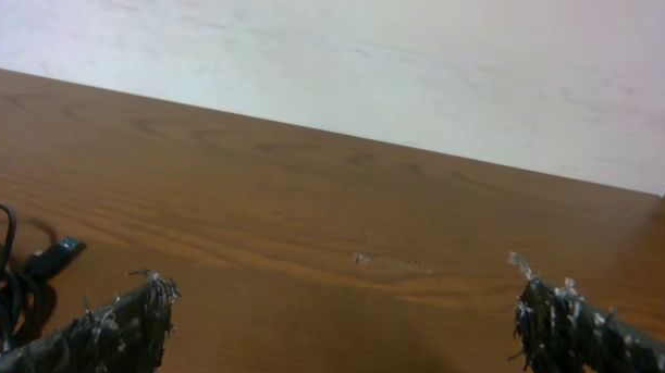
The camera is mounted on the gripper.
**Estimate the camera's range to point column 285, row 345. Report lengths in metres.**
0.265

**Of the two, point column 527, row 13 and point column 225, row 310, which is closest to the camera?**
point column 225, row 310

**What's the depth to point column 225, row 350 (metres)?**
0.254

